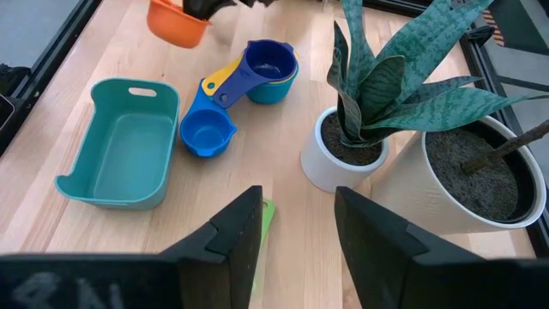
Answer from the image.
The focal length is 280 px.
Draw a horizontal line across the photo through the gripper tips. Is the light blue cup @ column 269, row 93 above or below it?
The light blue cup @ column 269, row 93 appears above the gripper tips in the photo.

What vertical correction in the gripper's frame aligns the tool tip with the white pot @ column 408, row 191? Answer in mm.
Move the gripper 86 mm down.

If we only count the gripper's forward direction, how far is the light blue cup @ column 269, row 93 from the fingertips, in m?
Close to 0.311 m.

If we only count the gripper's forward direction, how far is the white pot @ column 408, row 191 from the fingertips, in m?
Close to 0.169 m.

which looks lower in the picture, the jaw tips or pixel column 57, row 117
The jaw tips are lower in the picture.

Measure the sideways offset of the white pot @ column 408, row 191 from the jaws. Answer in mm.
Estimate: 137 mm right.

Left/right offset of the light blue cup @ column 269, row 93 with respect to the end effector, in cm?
My estimate is 1.5 cm left.

